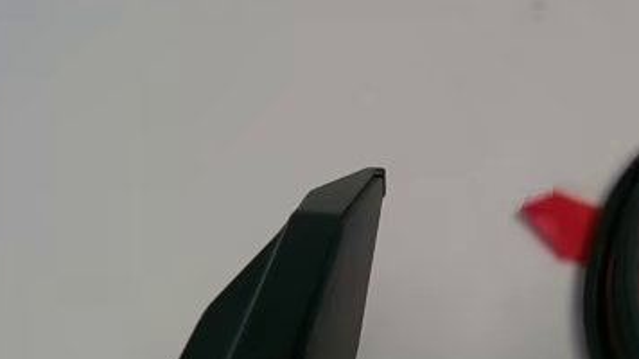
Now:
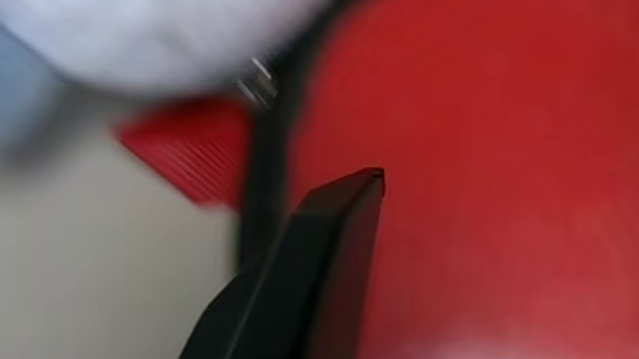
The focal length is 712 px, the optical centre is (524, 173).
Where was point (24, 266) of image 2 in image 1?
[499, 269]
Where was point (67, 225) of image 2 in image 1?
[523, 251]
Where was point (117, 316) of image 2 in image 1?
[550, 311]
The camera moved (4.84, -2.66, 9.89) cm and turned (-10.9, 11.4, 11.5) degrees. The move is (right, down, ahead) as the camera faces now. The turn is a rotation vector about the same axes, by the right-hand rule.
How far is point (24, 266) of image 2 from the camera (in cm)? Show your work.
Same point in image 1: (499, 269)
Lens distortion: small
Without the rotation = (499, 269) rotated by (10.9, -11.4, -11.5) degrees = (362, 152)
Parallax in x = 362 − 24 = 338 px
Pixels from centre = 362 − 524 = -162 px
Depth = (focal length × move right − pixels from centre × move ahead) / parallax = (712 × 4.84 − (-162) × 9.89) / 338 = (3446.08 − (-1602.18)) / 338 = 5048.26 / 338 = 14.9 cm
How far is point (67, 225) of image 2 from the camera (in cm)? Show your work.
Same point in image 1: (523, 251)
Lens distortion: small
Without the rotation = (523, 251) rotated by (10.9, -11.4, -11.5) degrees = (382, 129)
Parallax in x = 382 − 67 = 315 px
Pixels from centre = 382 − 524 = -142 px
Depth = (focal length × move right − pixels from centre × move ahead) / parallax = (712 × 4.84 − (-142) × 9.89) / 315 = (3446.08 − (-1404.38)) / 315 = 4850.46 / 315 = 15.4 cm
